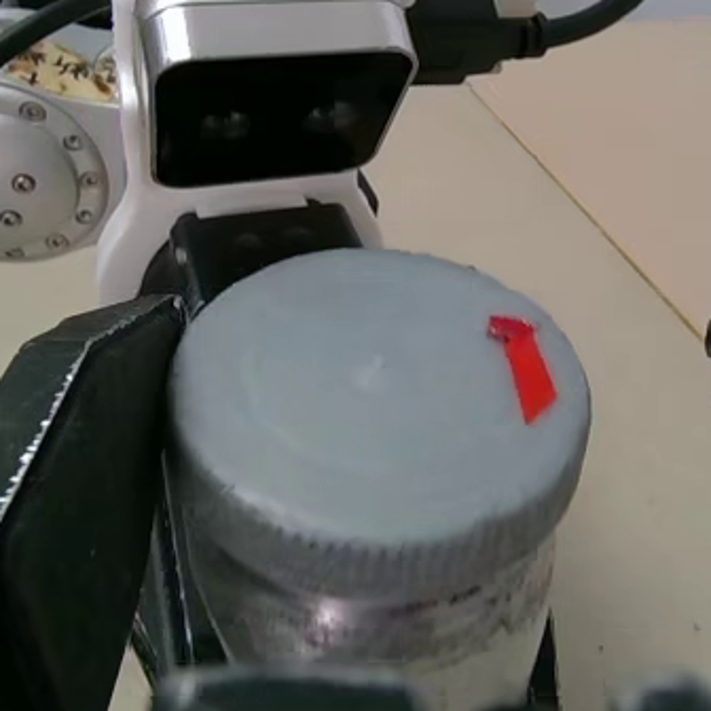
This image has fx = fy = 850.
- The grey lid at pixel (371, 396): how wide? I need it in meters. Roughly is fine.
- 0.04 m
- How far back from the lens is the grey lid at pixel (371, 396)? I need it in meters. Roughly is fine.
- 0.09 m
